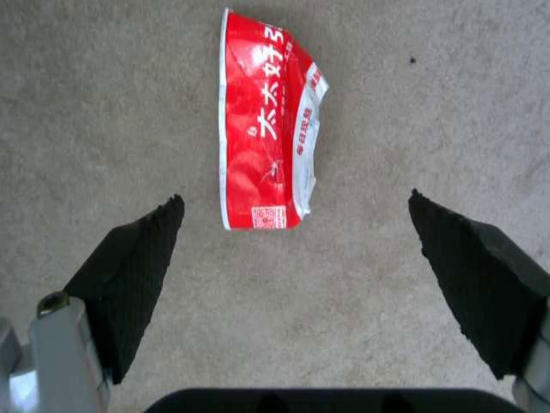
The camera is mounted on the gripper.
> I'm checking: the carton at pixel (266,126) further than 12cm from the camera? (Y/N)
Y
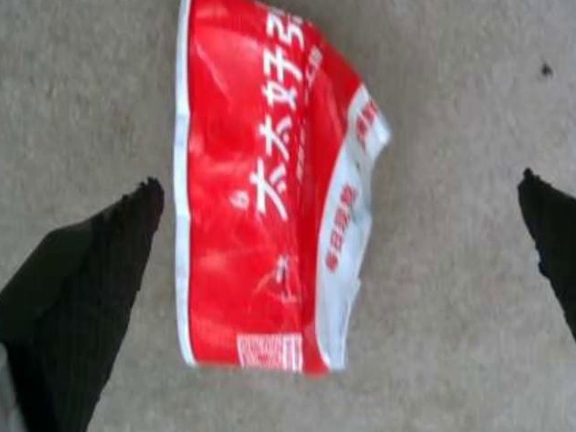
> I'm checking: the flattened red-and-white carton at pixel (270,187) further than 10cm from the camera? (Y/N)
Y
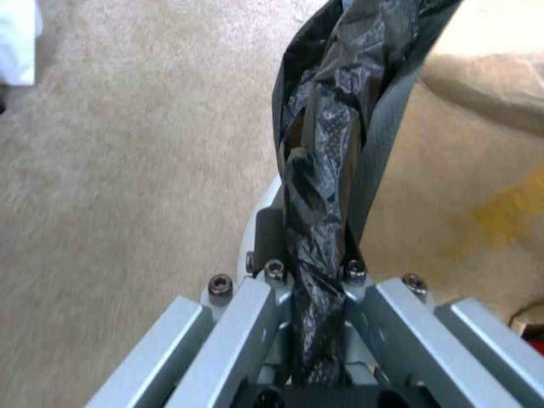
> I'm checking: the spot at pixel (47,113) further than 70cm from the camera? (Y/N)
N
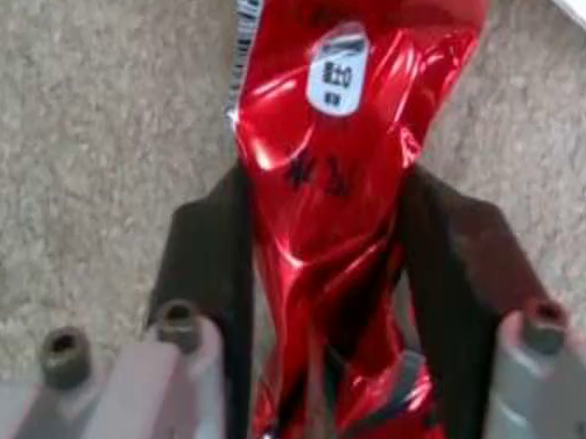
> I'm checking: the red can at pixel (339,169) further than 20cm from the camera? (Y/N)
N
